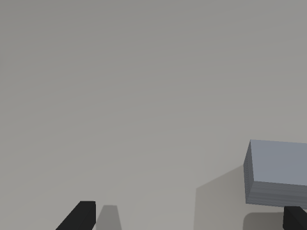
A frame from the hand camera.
Q: How far away from the viewer does the block at pixel x=297, y=175 sit? Answer in a sentence.
A: Along the camera's viewing axis, the block at pixel x=297, y=175 is 156 mm out.
Q: Tell me how far into the scene the point at x=243, y=98 sits, measured from the camera. Answer in a sentence.
A: From the lens, the point at x=243, y=98 is about 244 mm away.
Q: For this image, determine the depth of the point at x=283, y=80. Answer in a sentence.
A: In camera coordinates, the point at x=283, y=80 has a depth of 255 mm.
Q: If you measured straight from the point at x=0, y=162 to the point at x=137, y=216 with a ruler, what would you get? Reply in plain English.
A: Straight-line distance, the point at x=0, y=162 to the point at x=137, y=216: 119 mm.
Q: Give me the depth of the point at x=0, y=162. Answer in a sentence.
A: In camera coordinates, the point at x=0, y=162 has a depth of 221 mm.
Q: What distance separates the block at pixel x=297, y=175 from the point at x=282, y=204? Answer in a sentence.
A: As the crow flies, the block at pixel x=297, y=175 to the point at x=282, y=204 is 27 mm.
Q: Along the viewing direction, how far away is the point at x=80, y=86? Answer in a sentence.
A: The point at x=80, y=86 has a depth from the camera of 275 mm.
